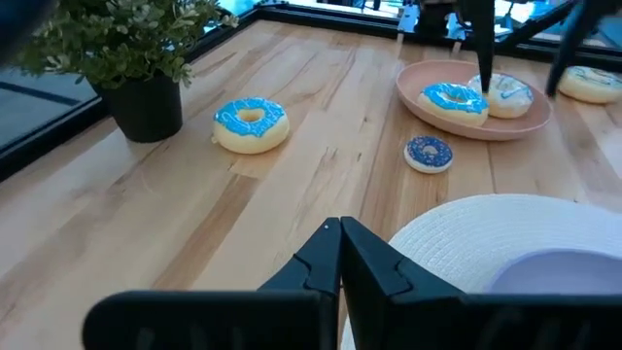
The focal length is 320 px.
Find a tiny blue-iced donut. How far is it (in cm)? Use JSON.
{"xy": [251, 122], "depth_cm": 32.8}
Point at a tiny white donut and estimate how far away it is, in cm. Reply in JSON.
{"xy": [588, 84], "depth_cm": 44.3}
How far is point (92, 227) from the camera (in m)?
0.25
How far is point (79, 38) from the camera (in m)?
0.22
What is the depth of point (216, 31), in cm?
56.5
